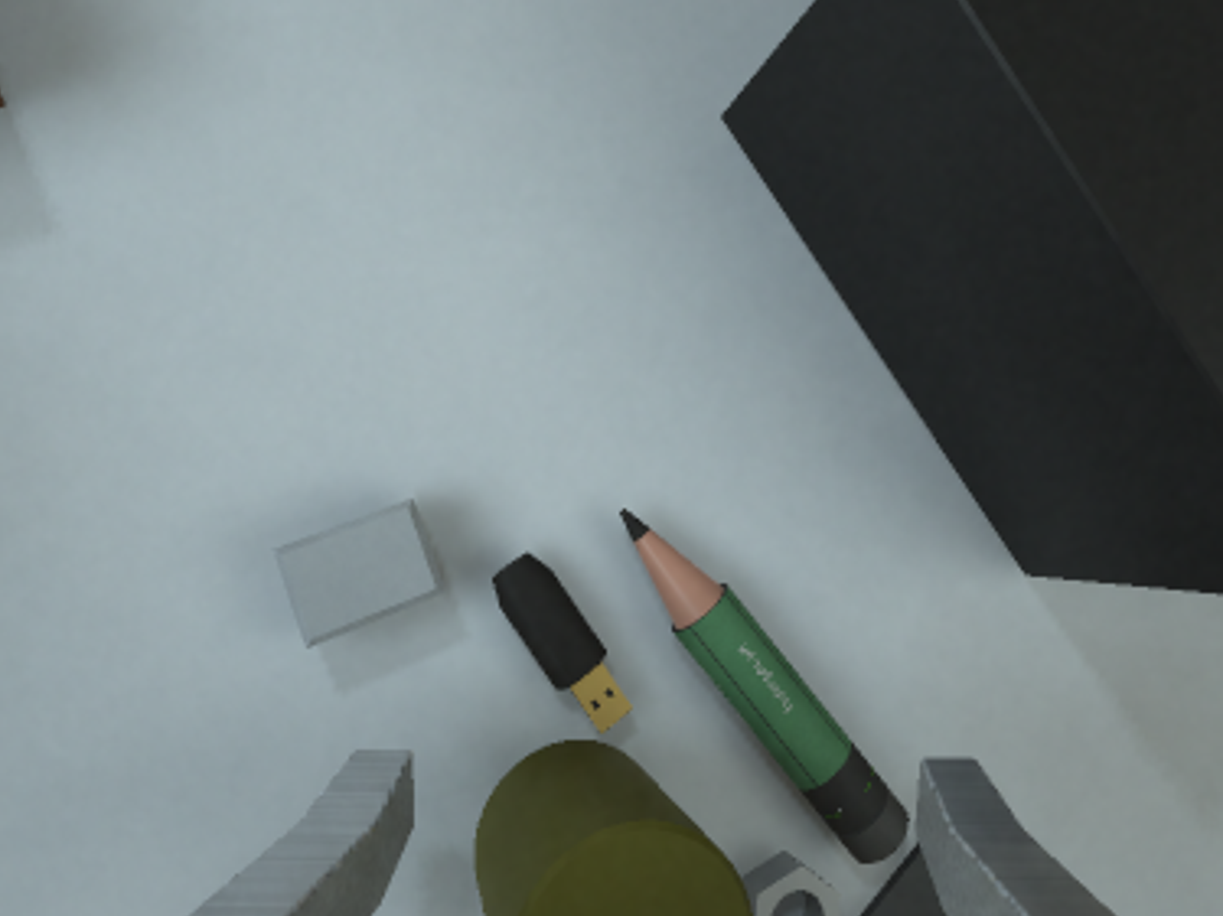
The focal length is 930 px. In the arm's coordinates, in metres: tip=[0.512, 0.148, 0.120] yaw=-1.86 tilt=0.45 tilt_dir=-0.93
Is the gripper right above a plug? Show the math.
Plug: at (559, 637)
Spot straight below the gripper: (605, 728)
Gap right in the picture ≈ -0.012 m
Gap up in the picture ≈ 0.020 m
Picture right, in the arm's axes = (cos(yaw), sin(yaw)) = (cos(-1.86), sin(-1.86)) = (-0.285, -0.958)
Picture up, in the arm's axes = (-sin(yaw), cos(yaw)) = (0.958, -0.285)
Move = gap right × picture right + gap up × picture up = -0.012 × (-0.285, -0.958) + 0.020 × (0.958, -0.285) = (0.023, 0.006) m
New position = tip + move = (0.512, 0.148) + (0.023, 0.006) = (0.535, 0.154) m
Length of the move = √(0.023² + 0.006²) = 0.024 m
Lined up (within 0.02 m)? 0.024 ≥ 0.02, so no
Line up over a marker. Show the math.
Marker: at (774, 702)
Spot straight below the gripper: (605, 728)
Gap right in the picture ≈ 0.033 m
Gap up in the picture ≈ 0.007 m
Picture right, in the arm's axes = (cos(yaw), sin(yaw)) = (cos(-1.86), sin(-1.86)) = (-0.285, -0.958)
Picture up, in the arm's axes = (-sin(yaw), cos(yaw)) = (0.958, -0.285)
Move = gap right × picture right + gap up × picture up = 0.033 × (-0.285, -0.958) + 0.007 × (0.958, -0.285) = (-0.003, -0.034) m
New position = tip + move = (0.512, 0.148) + (-0.003, -0.034) = (0.509, 0.114) m
Length of the move = √((-0.003)² + (-0.034)²) = 0.034 m
Already lined up (within 0.02 m)? 0.034 ≥ 0.02, so no
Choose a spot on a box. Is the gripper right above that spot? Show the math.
Box: at (1205, 167)
Spot straight below the gripper: (605, 728)
Gap right in the picture ≈ 0.083 m
Gap up in the picture ≈ 0.107 m
Picture right, in the arm's axes = (cos(yaw), sin(yaw)) = (cos(-1.86), sin(-1.86)) = (-0.285, -0.958)
Picture up, in the arm's axes = (-sin(yaw), cos(yaw)) = (0.958, -0.285)
Move = gap right × picture right + gap up × picture up = 0.083 × (-0.285, -0.958) + 0.107 × (0.958, -0.285) = (0.079, -0.110) m
New position = tip + move = (0.512, 0.148) + (0.079, -0.110) = (0.591, 0.038) m
Length of the move = √(0.079² + (-0.110)²) = 0.135 m
Lined up (within 0.02 m)? 0.135 ≥ 0.02, so no
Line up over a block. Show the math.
Block: at (360, 572)
Spot straight below the gripper: (605, 728)
Gap right in the picture ≈ -0.052 m
Gap up in the picture ≈ 0.034 m
Picture right, in the arm's axes = (cos(yaw), sin(yaw)) = (cos(-1.86), sin(-1.86)) = (-0.285, -0.958)
Picture up, in the arm's axes = (-sin(yaw), cos(yaw)) = (0.958, -0.285)
Move = gap right × picture right + gap up × picture up = -0.052 × (-0.285, -0.958) + 0.034 × (0.958, -0.285) = (0.047, 0.040) m
New position = tip + move = (0.512, 0.148) + (0.047, 0.040) = (0.559, 0.188) m
Length of the move = √(0.047² + 0.040²) = 0.062 m
Already lined up (within 0.02 m)? 0.062 ≥ 0.02, so no
